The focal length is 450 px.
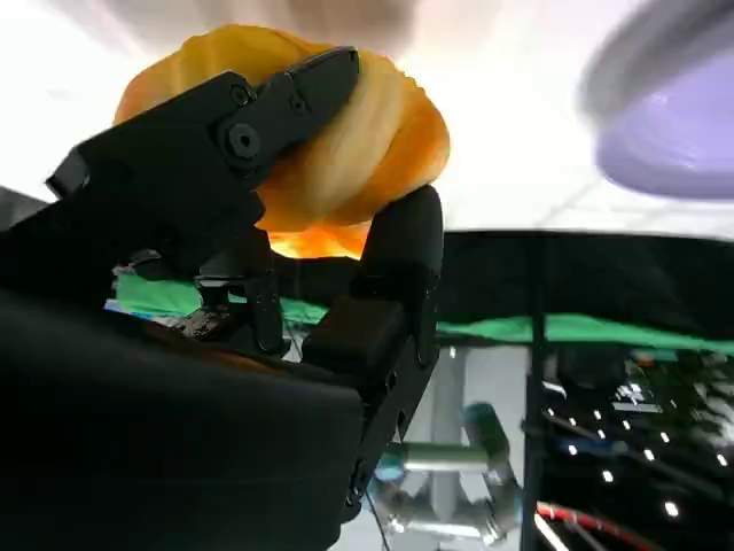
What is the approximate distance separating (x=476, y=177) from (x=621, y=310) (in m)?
0.564

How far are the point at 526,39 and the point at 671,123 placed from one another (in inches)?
4.18

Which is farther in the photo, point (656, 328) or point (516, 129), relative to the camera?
point (656, 328)

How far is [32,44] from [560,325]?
795mm

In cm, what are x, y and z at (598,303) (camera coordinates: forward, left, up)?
(76.0, -39.3, -4.0)

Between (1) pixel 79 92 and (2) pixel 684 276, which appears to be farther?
(2) pixel 684 276

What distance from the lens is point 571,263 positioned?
77.9 cm

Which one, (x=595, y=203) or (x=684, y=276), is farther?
(x=684, y=276)

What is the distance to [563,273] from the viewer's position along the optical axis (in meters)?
0.780

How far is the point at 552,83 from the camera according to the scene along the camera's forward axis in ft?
0.663

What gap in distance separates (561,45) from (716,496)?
5.228 metres

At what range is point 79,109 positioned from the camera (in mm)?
267

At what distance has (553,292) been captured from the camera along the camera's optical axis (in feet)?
2.557

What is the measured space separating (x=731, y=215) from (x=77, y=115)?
0.514m

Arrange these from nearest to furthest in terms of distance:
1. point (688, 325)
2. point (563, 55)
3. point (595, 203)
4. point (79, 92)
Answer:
point (563, 55), point (79, 92), point (595, 203), point (688, 325)

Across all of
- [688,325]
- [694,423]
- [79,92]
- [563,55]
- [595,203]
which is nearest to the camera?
[563,55]

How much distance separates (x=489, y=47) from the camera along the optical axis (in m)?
0.180

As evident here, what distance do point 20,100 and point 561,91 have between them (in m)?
0.301

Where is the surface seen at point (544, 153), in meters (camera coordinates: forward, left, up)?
(0.278, -0.110, 0.079)

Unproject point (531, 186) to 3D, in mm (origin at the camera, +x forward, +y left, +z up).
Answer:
(342, -125, 71)

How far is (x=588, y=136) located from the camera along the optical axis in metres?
0.253

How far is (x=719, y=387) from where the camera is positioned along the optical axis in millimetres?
3640

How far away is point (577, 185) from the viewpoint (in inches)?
13.11
